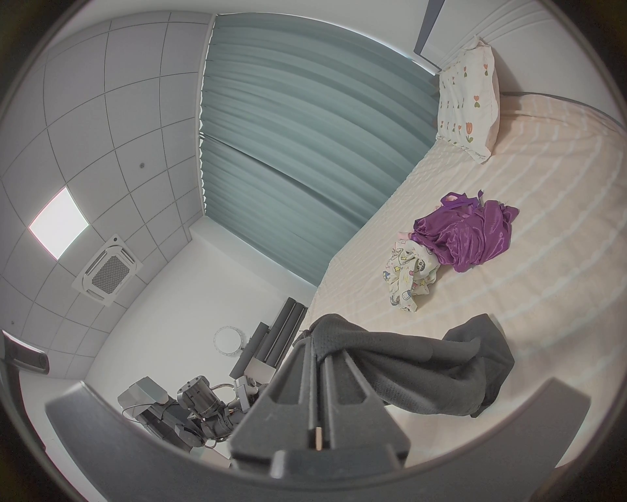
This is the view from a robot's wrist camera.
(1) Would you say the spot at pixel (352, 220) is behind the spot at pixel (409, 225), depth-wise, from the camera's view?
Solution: Yes.
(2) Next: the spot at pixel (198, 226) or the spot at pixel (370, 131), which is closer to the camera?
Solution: spot at pixel (370, 131)
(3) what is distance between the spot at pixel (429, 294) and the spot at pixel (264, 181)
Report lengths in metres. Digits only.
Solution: 2.2
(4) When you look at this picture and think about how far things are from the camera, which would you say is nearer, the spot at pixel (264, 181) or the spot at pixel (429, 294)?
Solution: spot at pixel (429, 294)
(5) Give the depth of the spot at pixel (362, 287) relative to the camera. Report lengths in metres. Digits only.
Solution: 0.9
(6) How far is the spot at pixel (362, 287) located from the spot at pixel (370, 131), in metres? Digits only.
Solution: 1.3
